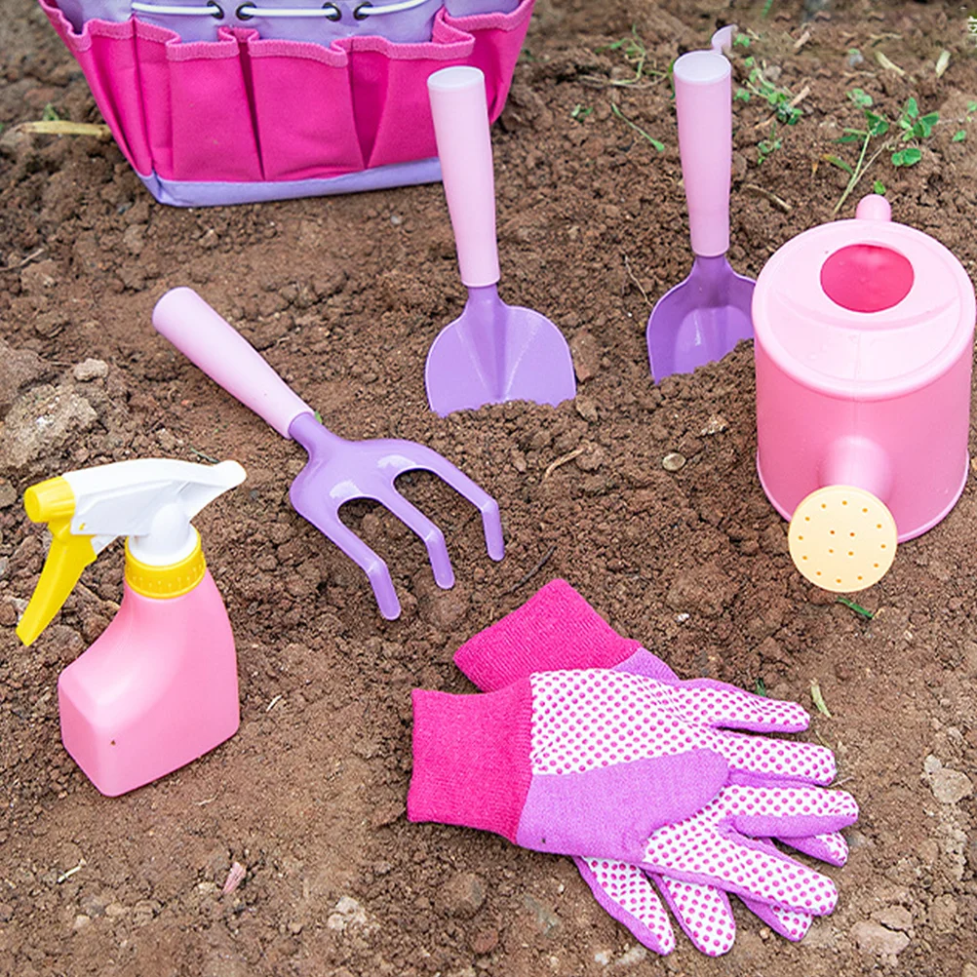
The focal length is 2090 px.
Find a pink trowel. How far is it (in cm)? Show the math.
Pixel: (487, 321)
Endpoints: (451, 68), (504, 400)
Apparent size = sqrt((504 - 451)^2 + (400 - 68)^2) = 336 px
Actual size: about 15.7 cm
Distance from the camera = focal length * actual size / apparent size = 2090 * 15.7 / 336 = 97.7 cm
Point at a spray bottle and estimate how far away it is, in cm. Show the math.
Pixel: (151, 626)
Endpoints: (128, 462), (148, 782)
Apparent size = sqrt((148 - 128)^2 + (782 - 462)^2) = 321 px
Actual size: about 12.4 cm
Distance from the camera = focal length * actual size / apparent size = 2090 * 12.4 / 321 = 80.7 cm
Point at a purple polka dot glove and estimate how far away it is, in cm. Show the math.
Pixel: (616, 879)
Endpoints: (520, 609), (787, 938)
Apparent size = sqrt((787 - 520)^2 + (938 - 609)^2) = 424 px
Actual size: about 17.5 cm
Distance from the camera = focal length * actual size / apparent size = 2090 * 17.5 / 424 = 86.3 cm
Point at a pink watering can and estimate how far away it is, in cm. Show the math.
Pixel: (862, 391)
Endpoints: (853, 590), (874, 194)
Apparent size = sqrt((874 - 853)^2 + (590 - 194)^2) = 397 px
Actual size: about 16.0 cm
Distance from the camera = focal length * actual size / apparent size = 2090 * 16.0 / 397 = 84.2 cm
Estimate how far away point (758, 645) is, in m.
0.884
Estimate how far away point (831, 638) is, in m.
0.884
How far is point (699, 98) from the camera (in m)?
0.906
